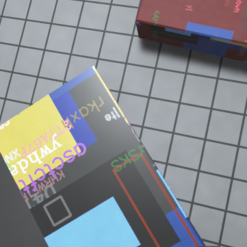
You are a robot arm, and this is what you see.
**Question:** Compared with pixel (122, 107), is pixel (107, 231) closer to the camera? (Y/N)
**Answer:** Y

**Question:** Distance from camera to pixel (136, 219): does it exceed 9 inches? (Y/N)
**Answer:** N

**Question:** is the book seen at (68, 204) nearer to camera compared to pixel (50, 73)
(Y/N)
**Answer:** Y

**Question:** How long would a straight line from the book seen at (68, 204) to pixel (222, 72) be? Give it in inches. Leave out the unit.
**Answer:** 4.8

**Question:** Give me the range from the camera to pixel (181, 19). Give it in inches. Leave out the unit.
**Answer:** 7.3

**Question:** I'd like the distance from the camera to pixel (222, 72). Give it in inches. Leave out the unit.
**Answer:** 8.0

